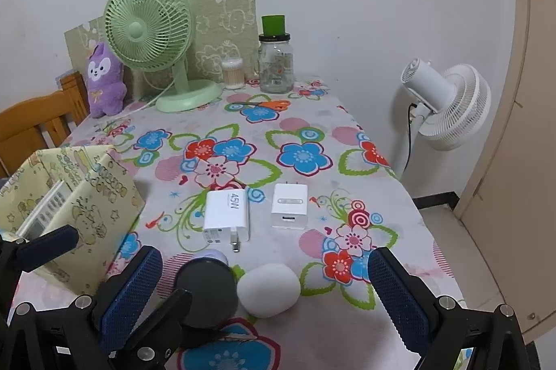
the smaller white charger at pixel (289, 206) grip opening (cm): 4
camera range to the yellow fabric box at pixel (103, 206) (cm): 22
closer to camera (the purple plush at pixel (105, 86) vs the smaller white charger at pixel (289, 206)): smaller white charger
